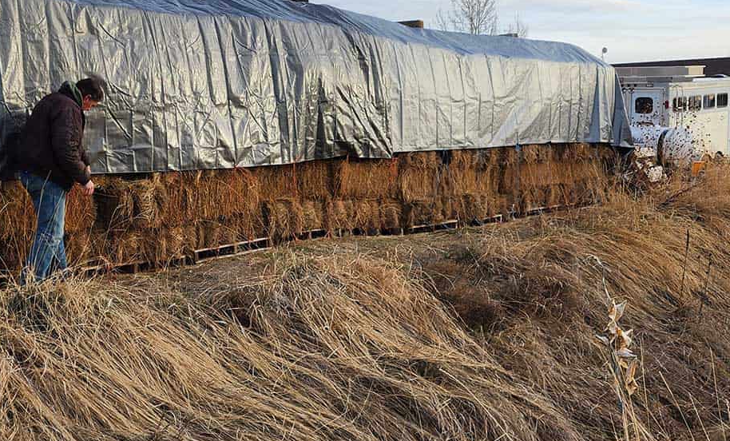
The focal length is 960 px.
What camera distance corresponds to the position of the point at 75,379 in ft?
16.3

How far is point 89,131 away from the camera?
757 centimetres

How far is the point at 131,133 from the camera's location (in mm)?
7956

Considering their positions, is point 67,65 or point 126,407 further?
point 67,65

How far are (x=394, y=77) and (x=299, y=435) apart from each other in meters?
6.56

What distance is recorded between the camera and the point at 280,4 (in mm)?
10478

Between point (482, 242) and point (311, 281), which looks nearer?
point (311, 281)

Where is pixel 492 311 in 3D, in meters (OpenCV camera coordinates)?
(0.98, 0.70, 7.54)

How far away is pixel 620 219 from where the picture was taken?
1064 centimetres

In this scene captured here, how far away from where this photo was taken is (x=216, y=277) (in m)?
7.34

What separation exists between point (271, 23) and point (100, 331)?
194 inches

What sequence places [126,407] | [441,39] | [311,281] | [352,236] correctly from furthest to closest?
[441,39] → [352,236] → [311,281] → [126,407]

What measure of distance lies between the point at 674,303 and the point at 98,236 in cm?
522

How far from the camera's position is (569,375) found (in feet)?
23.0

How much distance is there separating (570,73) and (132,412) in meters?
10.9

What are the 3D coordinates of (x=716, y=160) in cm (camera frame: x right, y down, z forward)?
(537, -92, 1519)

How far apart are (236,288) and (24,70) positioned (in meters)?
2.47

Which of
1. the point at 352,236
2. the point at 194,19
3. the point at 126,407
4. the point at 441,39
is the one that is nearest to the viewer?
the point at 126,407

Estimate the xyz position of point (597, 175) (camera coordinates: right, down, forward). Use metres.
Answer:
(3.54, -0.70, 15.03)

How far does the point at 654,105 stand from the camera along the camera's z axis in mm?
22197

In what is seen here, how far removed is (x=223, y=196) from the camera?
8.91 meters

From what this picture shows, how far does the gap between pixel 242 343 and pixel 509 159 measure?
26.0 ft
